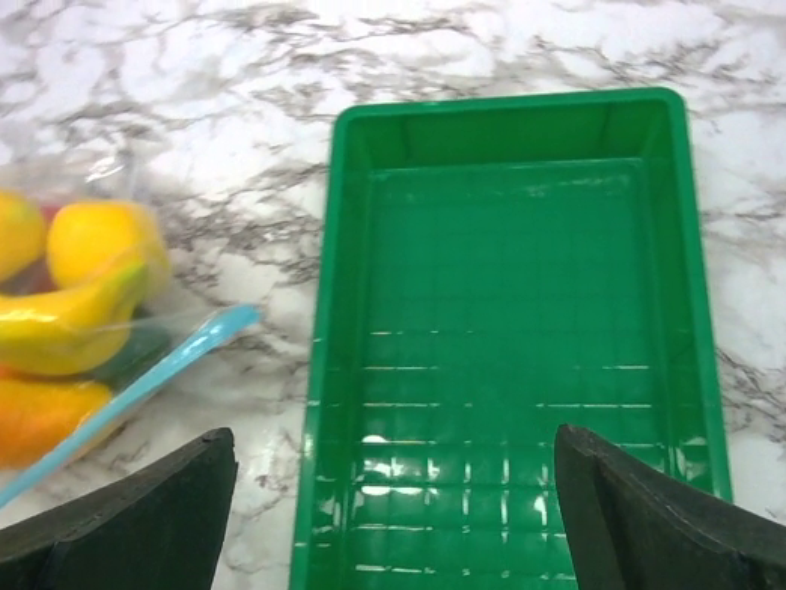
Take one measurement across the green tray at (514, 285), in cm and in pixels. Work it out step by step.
True size ≈ 24.3 cm
Edges: (310, 364), (718, 388)
Size in the image = √((718 - 310)² + (388 - 364)²) = 409 px
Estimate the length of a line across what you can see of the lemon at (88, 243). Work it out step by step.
True size ≈ 7.3 cm
Edges: (47, 240), (165, 250)
Size in the image = √((165 - 47)² + (250 - 240)²) = 118 px
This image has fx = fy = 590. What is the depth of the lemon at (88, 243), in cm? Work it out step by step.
Distance = focal length · true size / size in the image = 590 · 7.3 / 118 = 36.5 cm
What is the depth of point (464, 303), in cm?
43.8
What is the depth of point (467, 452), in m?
0.40
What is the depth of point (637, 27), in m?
0.50
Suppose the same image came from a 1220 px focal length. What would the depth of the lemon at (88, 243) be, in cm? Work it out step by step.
Distance = focal length · true size / size in the image = 1220 · 7.3 / 118 = 75.5 cm
